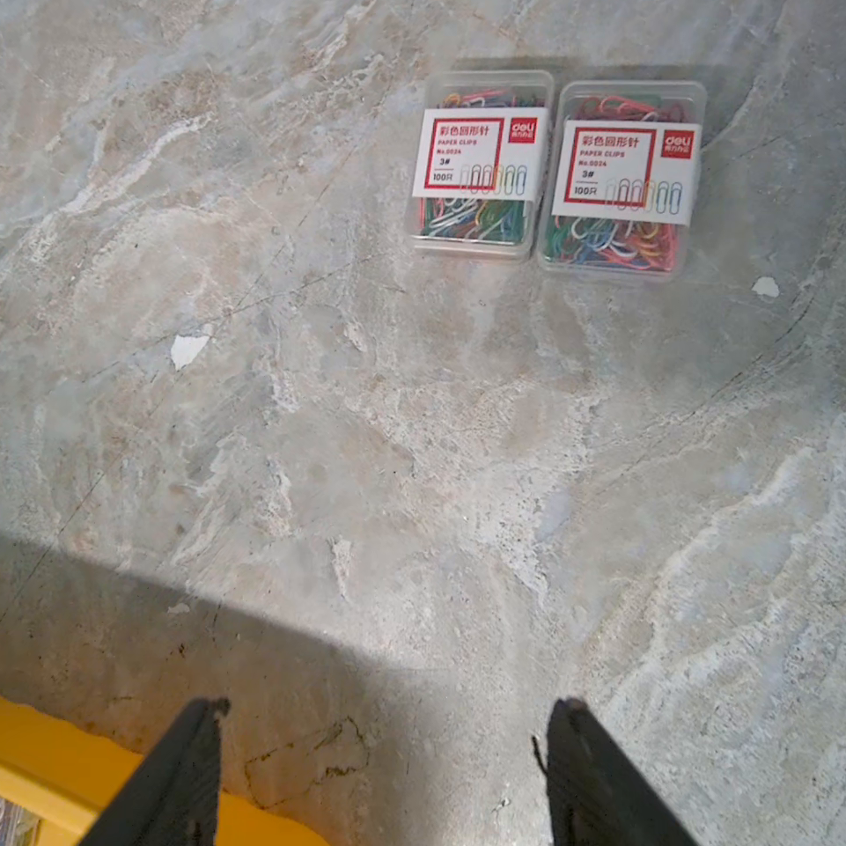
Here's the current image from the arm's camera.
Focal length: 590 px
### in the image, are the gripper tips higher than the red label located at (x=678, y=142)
no

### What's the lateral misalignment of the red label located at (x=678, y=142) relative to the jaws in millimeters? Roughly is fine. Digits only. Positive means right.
+109

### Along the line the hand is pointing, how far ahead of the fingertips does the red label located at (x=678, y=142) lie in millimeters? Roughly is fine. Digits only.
169

